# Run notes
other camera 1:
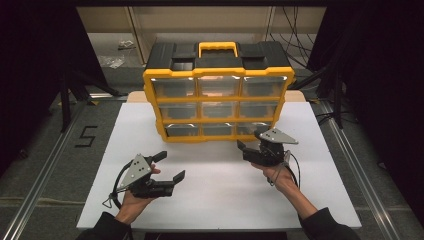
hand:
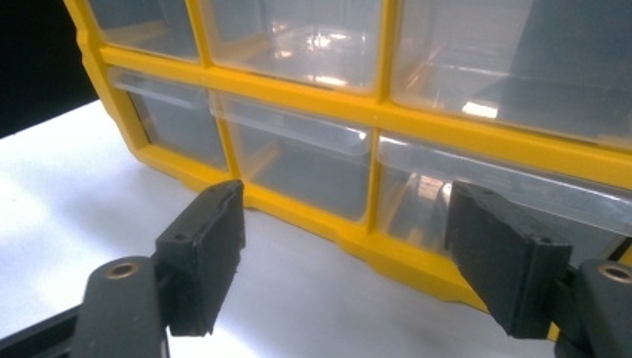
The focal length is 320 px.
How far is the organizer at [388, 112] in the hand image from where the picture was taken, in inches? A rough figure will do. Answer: 6 inches
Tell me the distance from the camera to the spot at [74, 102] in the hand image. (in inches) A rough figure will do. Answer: 21 inches
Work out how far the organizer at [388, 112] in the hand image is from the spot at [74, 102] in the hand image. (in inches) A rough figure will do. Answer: 23 inches
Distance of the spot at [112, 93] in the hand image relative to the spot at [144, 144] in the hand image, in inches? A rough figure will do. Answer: 2 inches
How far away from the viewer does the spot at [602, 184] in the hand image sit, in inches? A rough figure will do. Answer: 5 inches
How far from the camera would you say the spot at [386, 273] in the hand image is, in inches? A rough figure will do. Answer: 9 inches
